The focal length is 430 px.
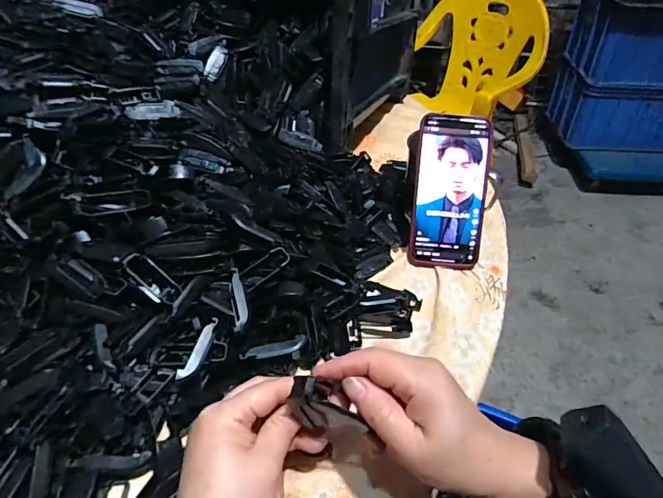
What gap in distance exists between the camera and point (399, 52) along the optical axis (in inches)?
28.41

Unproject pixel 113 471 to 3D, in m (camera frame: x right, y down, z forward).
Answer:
(-0.145, 0.150, 0.314)

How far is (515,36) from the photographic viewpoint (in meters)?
1.516

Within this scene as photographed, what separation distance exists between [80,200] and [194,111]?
0.519ft

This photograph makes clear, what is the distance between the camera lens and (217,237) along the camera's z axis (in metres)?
0.392

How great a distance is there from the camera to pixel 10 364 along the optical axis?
0.333m

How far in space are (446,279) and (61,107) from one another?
1.345 ft

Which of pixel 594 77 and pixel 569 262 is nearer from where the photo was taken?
pixel 569 262

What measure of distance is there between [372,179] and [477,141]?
0.151 meters

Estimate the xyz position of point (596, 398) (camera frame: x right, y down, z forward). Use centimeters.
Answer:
(75.8, 42.6, 118.1)

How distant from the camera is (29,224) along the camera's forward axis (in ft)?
1.326

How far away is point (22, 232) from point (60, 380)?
151mm

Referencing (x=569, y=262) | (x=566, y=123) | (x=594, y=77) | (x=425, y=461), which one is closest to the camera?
(x=425, y=461)

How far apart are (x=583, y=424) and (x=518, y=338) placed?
4.029 feet

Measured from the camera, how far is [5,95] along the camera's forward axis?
45.4cm

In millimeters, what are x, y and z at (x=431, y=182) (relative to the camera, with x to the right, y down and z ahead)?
(109, -72, 458)

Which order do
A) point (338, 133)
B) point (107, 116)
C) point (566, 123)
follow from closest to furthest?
point (107, 116) < point (338, 133) < point (566, 123)

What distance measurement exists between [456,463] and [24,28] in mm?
569

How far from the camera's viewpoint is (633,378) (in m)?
1.276

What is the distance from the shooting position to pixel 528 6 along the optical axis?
144.7 centimetres

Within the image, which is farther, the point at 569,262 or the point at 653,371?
the point at 569,262

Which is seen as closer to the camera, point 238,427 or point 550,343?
point 238,427

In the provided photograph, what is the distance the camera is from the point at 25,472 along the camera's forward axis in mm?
308
